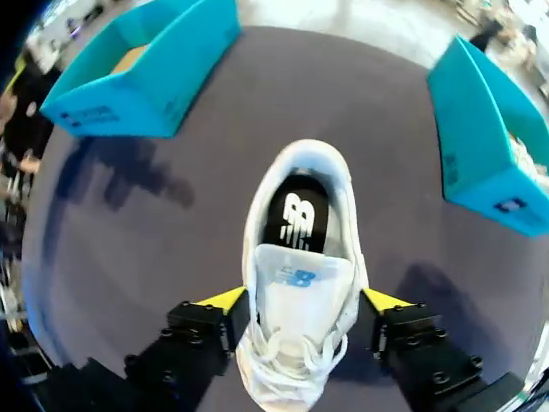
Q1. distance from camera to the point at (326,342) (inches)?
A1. Close to 4.7 inches.

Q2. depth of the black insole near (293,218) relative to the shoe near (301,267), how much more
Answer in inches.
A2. 2.5 inches more distance.

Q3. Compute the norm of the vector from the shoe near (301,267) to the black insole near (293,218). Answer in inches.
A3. About 2.7 inches.

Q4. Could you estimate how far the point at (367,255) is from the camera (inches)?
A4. Close to 9.0 inches.

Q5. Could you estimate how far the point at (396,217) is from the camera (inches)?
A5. I'd estimate 9.4 inches.

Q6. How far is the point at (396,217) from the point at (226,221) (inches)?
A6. I get 8.4 inches.

